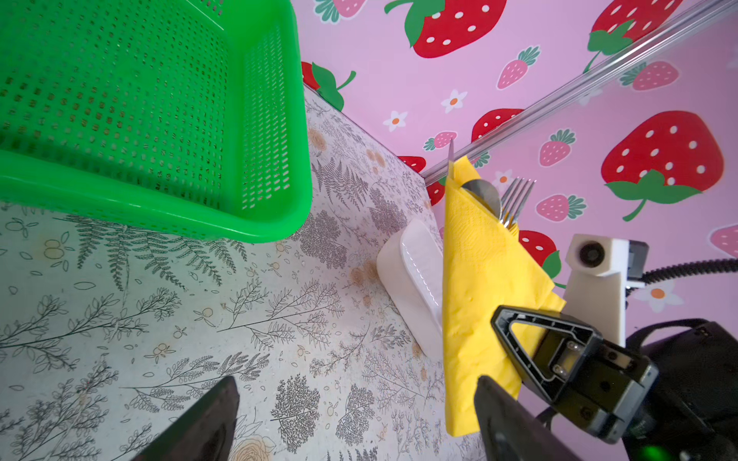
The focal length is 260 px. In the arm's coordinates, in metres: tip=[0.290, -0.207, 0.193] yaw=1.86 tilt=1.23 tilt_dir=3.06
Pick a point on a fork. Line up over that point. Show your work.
Fork: at (515, 195)
Spot straight below the gripper: (182, 417)
Error right in the picture ~ 0.109 m
Error up in the picture ~ 0.125 m
Picture right, in the arm's axes = (cos(yaw), sin(yaw)) = (cos(1.86), sin(1.86)) = (-0.285, 0.958)
Picture up, in the arm's axes = (-sin(yaw), cos(yaw)) = (-0.958, -0.285)
Move = error right * picture right + error up * picture up = 0.109 * (-0.285, 0.958) + 0.125 * (-0.958, -0.285) = (-0.151, 0.069) m
New position = tip + move = (0.290, -0.207) + (-0.151, 0.069) = (0.139, -0.138) m
Length of the move = sqrt((-0.151)**2 + 0.069**2) = 0.166 m
Already lined up (within 0.02 m)? 0.166 >= 0.02, so no
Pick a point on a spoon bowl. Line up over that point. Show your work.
Spoon bowl: at (483, 195)
Spot straight below the gripper: (182, 417)
Error right in the picture ~ 0.091 m
Error up in the picture ~ 0.125 m
Picture right, in the arm's axes = (cos(yaw), sin(yaw)) = (cos(1.86), sin(1.86)) = (-0.285, 0.958)
Picture up, in the arm's axes = (-sin(yaw), cos(yaw)) = (-0.958, -0.285)
Move = error right * picture right + error up * picture up = 0.091 * (-0.285, 0.958) + 0.125 * (-0.958, -0.285) = (-0.146, 0.052) m
New position = tip + move = (0.290, -0.207) + (-0.146, 0.052) = (0.144, -0.155) m
Length of the move = sqrt((-0.146)**2 + 0.052**2) = 0.155 m
Already lined up (within 0.02 m)? 0.155 >= 0.02, so no
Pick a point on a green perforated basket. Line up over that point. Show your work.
Green perforated basket: at (160, 119)
Spot straight below the gripper: (182, 417)
Error right in the picture ~ -0.105 m
Error up in the picture ~ 0.235 m
Picture right, in the arm's axes = (cos(yaw), sin(yaw)) = (cos(1.86), sin(1.86)) = (-0.285, 0.958)
Picture up, in the arm's axes = (-sin(yaw), cos(yaw)) = (-0.958, -0.285)
Move = error right * picture right + error up * picture up = -0.105 * (-0.285, 0.958) + 0.235 * (-0.958, -0.285) = (-0.195, -0.168) m
New position = tip + move = (0.290, -0.207) + (-0.195, -0.168) = (0.095, -0.375) m
Length of the move = sqrt((-0.195)**2 + (-0.168)**2) = 0.257 m
Already lined up (within 0.02 m)? 0.257 >= 0.02, so no
